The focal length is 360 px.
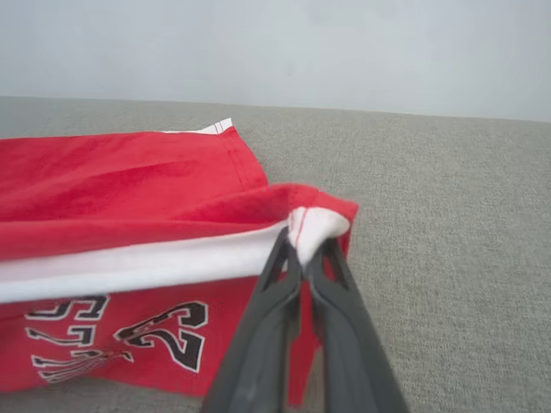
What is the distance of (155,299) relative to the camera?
0.13 m

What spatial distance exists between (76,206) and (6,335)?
113 mm

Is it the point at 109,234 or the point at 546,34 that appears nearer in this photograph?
the point at 109,234

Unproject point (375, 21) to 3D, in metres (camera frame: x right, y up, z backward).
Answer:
(0.131, 0.243, -0.476)

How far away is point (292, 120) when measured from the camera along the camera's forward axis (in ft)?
1.19

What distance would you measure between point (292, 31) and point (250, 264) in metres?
0.48

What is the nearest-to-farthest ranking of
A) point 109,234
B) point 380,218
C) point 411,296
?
point 109,234 → point 411,296 → point 380,218

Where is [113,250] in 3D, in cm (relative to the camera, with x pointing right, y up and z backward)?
(-4.9, -1.4, -11.6)

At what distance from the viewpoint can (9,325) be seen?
0.14 meters

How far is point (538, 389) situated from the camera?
13.9cm

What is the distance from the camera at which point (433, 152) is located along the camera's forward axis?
29.2 centimetres

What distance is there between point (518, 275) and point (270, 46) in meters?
0.46

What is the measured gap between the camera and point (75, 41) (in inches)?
24.12

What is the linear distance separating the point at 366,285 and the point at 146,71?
0.55 meters

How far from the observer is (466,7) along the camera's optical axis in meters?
0.43

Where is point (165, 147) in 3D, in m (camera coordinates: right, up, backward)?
(-0.081, 0.044, -0.286)

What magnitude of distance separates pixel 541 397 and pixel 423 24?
1.511 ft

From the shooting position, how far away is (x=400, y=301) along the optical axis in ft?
0.58

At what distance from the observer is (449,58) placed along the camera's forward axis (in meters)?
0.47

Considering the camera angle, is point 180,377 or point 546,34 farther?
point 546,34

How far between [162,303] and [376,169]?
7.65 inches

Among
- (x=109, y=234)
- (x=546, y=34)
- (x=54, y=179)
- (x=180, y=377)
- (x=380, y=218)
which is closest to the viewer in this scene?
(x=109, y=234)

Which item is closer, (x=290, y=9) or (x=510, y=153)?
(x=510, y=153)
